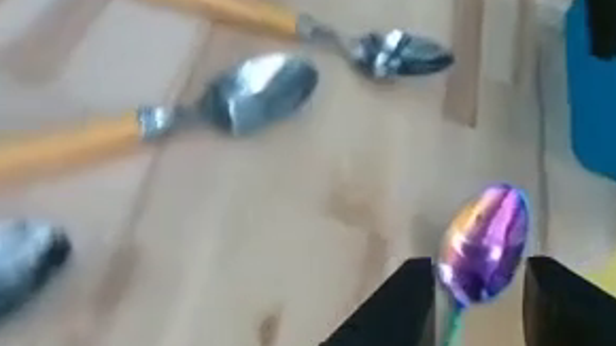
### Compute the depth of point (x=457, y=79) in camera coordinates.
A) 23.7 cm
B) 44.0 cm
B)

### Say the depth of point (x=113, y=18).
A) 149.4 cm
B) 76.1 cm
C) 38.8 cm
C)

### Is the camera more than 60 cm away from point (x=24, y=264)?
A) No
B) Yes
A)

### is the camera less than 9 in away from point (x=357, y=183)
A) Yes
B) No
B)

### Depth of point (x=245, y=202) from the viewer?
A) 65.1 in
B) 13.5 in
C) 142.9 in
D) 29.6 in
B)

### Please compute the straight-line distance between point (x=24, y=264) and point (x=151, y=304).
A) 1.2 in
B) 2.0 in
B)

